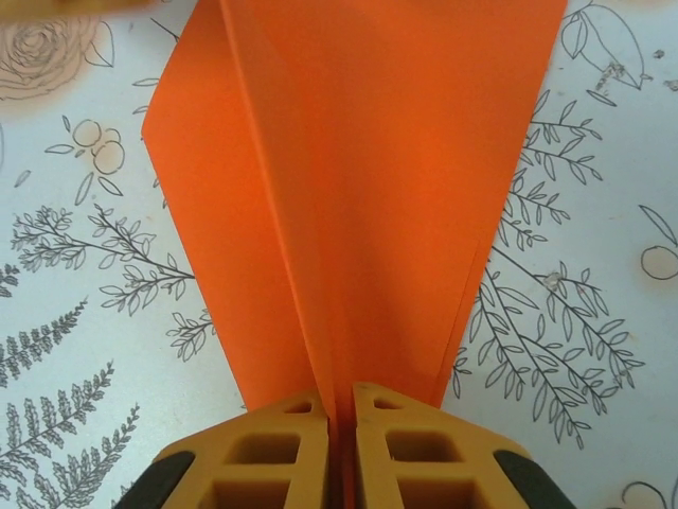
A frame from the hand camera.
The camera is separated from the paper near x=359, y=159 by ten centimetres.
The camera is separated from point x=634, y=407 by nine centimetres.
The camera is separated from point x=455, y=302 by ten centimetres.
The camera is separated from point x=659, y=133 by ten centimetres.
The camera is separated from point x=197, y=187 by eleven centimetres.
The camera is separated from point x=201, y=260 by eleven centimetres.
